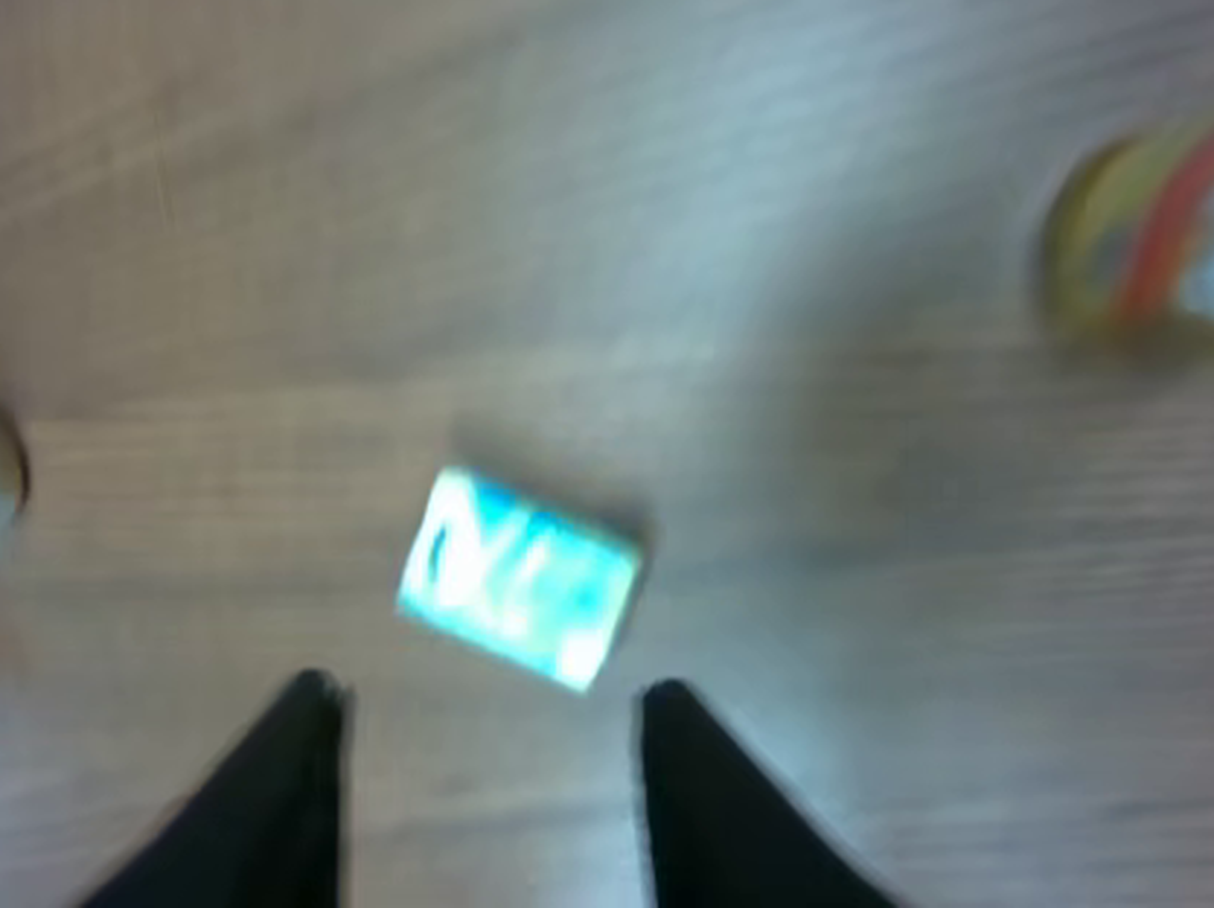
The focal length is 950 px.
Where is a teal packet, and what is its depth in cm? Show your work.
Pixel: (516, 583)
Endpoints: (421, 536), (621, 624)
Span in the image = sqrt((621 - 421)^2 + (624 - 536)^2) = 219 px
True span ≈ 7.3 cm
Distance = focal length * true span / span in the image = 950 * 7.3 / 219 = 31.7 cm
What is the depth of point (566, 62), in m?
0.311
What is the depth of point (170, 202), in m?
0.362
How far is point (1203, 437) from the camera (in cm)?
27.6
